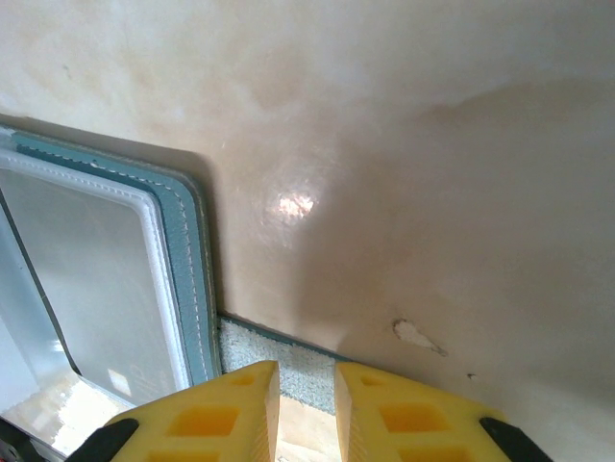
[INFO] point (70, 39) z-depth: 77 mm
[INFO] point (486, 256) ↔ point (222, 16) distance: 59 mm
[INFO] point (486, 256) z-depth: 63 mm
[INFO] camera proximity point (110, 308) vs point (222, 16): point (222, 16)
